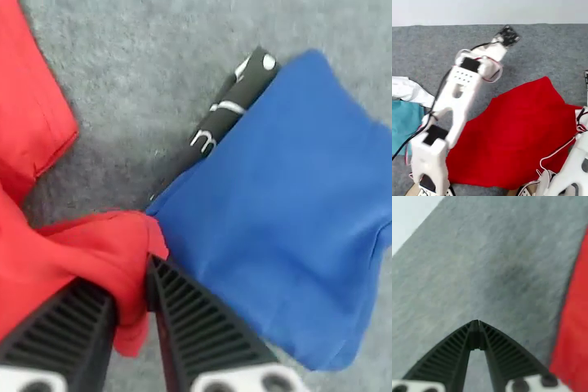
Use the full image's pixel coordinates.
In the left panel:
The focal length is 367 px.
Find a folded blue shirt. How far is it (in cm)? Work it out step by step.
Pixel: (289, 228)
Endpoints: (226, 136), (377, 280)
Size in pixels = √((377 − 226)² + (280 − 136)²) = 209 px
True size ≈ 13.3 cm
Distance = focal length × true size / size in pixels = 367 × 13.3 / 209 = 23.4 cm
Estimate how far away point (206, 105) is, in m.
0.262
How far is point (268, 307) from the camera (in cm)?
21.4
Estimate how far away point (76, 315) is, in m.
0.098
